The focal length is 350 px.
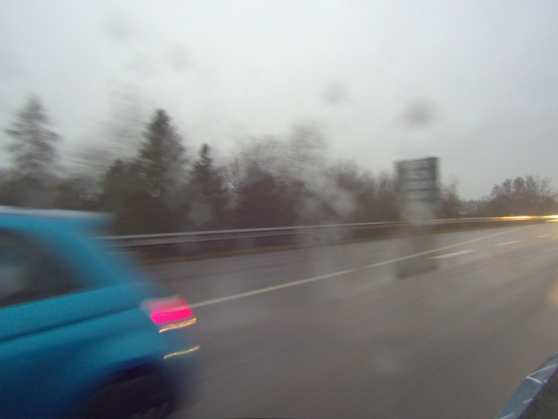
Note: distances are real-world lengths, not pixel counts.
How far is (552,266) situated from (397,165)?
16.4m

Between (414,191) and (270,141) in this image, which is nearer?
(414,191)

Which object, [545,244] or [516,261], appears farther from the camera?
[545,244]

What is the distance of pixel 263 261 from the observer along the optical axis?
9.40 meters

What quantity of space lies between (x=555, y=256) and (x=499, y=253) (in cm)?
140

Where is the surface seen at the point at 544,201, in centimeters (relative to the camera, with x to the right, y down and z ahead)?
(4156, -116, 5667)

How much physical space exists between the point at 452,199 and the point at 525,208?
96.1ft

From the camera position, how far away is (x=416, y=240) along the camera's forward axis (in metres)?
15.6

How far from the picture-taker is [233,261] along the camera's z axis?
916 centimetres

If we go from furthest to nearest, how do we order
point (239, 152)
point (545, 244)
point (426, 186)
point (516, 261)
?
point (239, 152)
point (426, 186)
point (545, 244)
point (516, 261)

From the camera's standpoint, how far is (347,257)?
1022cm

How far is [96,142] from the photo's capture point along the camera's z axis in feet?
42.8

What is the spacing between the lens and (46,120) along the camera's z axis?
3620cm

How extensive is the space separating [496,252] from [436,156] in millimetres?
12368

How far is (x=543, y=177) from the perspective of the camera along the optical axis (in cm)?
6109

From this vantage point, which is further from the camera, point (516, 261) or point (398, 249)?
point (398, 249)

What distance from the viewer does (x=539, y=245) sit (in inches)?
543

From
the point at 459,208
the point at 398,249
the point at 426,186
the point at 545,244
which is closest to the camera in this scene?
the point at 398,249

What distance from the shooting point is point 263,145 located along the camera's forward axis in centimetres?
3361

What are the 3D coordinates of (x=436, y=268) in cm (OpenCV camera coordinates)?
(381, 138, 863)

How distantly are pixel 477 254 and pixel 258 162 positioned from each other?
2086 centimetres

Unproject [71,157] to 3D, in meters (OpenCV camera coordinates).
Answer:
(-7.23, -1.75, 11.65)

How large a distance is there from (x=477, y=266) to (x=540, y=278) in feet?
4.69
